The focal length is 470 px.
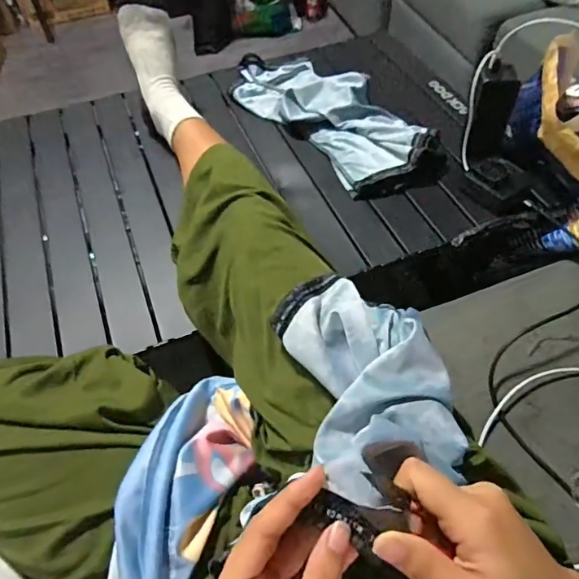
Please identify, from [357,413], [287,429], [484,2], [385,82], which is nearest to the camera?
[357,413]

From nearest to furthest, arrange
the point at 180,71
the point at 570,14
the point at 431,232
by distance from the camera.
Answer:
1. the point at 431,232
2. the point at 570,14
3. the point at 180,71

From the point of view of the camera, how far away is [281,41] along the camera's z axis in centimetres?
193.6

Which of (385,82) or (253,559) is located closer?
(253,559)

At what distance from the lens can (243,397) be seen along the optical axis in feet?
1.652

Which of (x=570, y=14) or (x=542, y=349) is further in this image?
(x=570, y=14)

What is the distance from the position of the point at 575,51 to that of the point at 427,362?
54.3 cm

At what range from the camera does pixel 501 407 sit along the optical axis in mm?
540

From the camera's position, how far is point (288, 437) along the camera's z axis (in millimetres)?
441

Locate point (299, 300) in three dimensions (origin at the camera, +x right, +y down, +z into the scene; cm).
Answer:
(1.0, 1.1, 45.0)

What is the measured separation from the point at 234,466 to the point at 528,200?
0.551 m

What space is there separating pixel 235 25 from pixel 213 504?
194.6 cm

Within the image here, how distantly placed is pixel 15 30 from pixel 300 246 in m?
2.161

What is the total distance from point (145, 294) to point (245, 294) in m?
0.188

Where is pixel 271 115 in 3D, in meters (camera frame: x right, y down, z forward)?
(-0.033, -0.317, 0.867)

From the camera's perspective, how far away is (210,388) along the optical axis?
0.549 meters

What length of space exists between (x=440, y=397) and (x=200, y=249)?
0.323 metres

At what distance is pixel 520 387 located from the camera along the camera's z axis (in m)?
0.548

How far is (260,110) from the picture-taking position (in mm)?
870

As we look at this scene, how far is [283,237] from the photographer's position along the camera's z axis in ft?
1.776

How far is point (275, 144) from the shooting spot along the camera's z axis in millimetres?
815

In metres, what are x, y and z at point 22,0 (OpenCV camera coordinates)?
(-1.082, -1.171, 1.984)

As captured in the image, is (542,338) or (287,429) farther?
(542,338)
